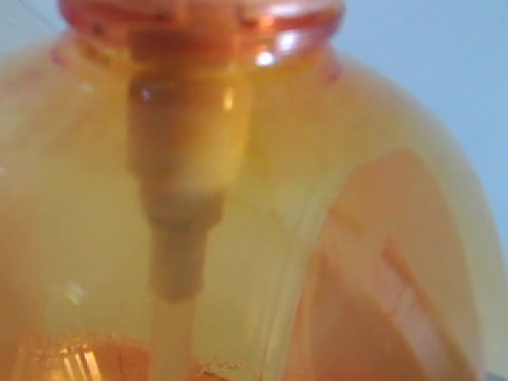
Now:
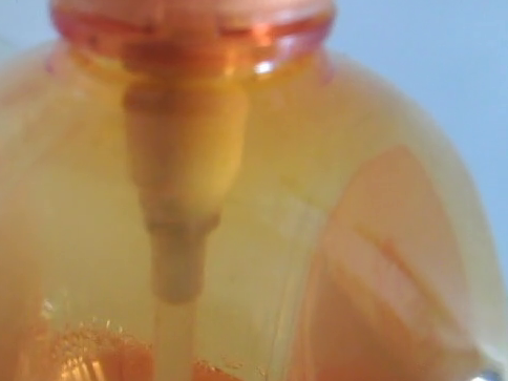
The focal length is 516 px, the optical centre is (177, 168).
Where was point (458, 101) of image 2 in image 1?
[475, 161]
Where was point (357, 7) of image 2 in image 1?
[395, 52]
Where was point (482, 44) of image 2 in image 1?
out of view
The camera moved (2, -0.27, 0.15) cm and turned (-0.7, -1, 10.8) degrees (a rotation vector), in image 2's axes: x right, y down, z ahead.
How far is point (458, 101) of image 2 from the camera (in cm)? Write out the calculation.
Match in image 1: (475, 161)
Lens distortion: small
With the camera's turn undone = (475, 161) rotated by (0.7, 1, -10.8) degrees = (480, 97)
Disparity in x = 480 - 458 = 22 px
Pixels from centre = 480 - 177 = 303 px
Depth = (focal length · move right - pixels from centre · move ahead) / disparity = (516 · 2 - 303 · 0.15) / 22 = (1032 - 45.45) / 22 = 986.55 / 22 = 44.8 cm
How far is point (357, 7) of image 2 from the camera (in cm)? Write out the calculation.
Match in image 1: (395, 52)
Lens distortion: small
With the camera's turn undone = (395, 52) rotated by (0.7, 1, -10.8) degrees = (380, 4)
Disparity in x = 380 - 357 = 23 px
Pixels from centre = 380 - 177 = 203 px
Depth = (focal length · move right - pixels from centre · move ahead) / disparity = (516 · 2 - 203 · 0.15) / 23 = (1032 - 30.45) / 23 = 1001.55 / 23 = 43.5 cm
